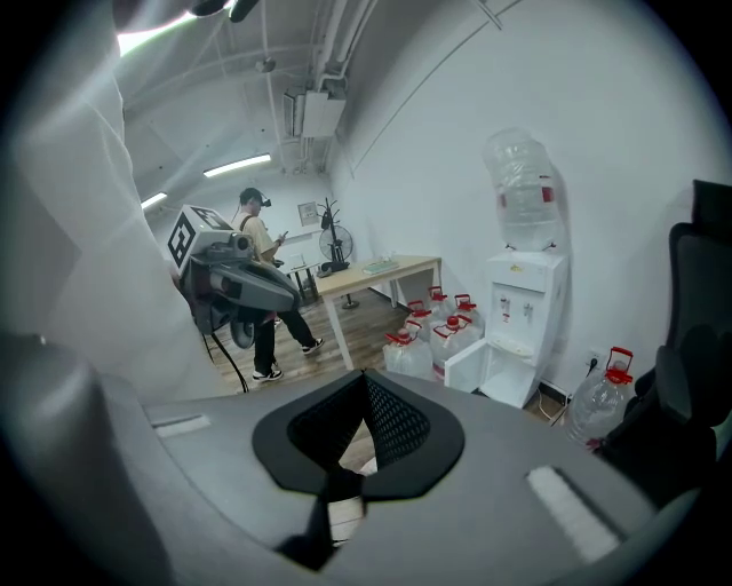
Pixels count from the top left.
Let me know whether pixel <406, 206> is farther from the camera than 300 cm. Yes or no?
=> no
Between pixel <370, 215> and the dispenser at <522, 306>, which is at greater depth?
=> pixel <370, 215>
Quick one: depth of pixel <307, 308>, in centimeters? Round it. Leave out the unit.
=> 319
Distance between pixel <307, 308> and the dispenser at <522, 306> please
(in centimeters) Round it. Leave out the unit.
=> 317
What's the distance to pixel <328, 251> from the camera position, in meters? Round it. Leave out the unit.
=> 2.86
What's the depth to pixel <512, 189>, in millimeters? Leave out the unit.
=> 493
